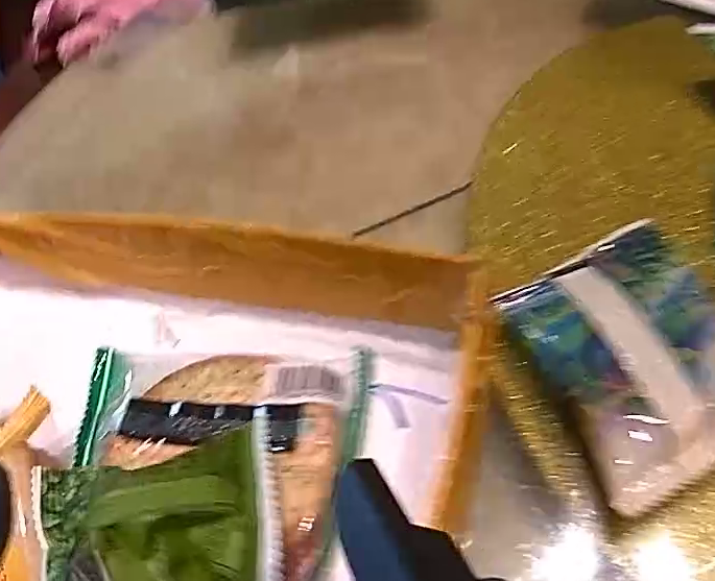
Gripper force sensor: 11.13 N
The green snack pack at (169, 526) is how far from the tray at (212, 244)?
9.6 cm.
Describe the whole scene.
The view looks down on a tabletop with an open, shallow container that has a white inside and brownish-orange sides. Several packets lie in it, including a clear one with green edges and a barcode label, and a dark gripper part reaches in from the bottom. To the right, a blue-green and white packet rests on a glittery surface, and part of a hand is visible at the top left.
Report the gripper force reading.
11.13 N
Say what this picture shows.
A shallow box holding packaged items sits on a table, close to another plastic-wrapped packet.
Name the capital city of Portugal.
Lisbon
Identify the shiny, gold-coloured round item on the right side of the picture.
It looks like a round, glittery placemat.
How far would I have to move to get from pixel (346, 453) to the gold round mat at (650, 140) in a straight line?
18.9 cm.
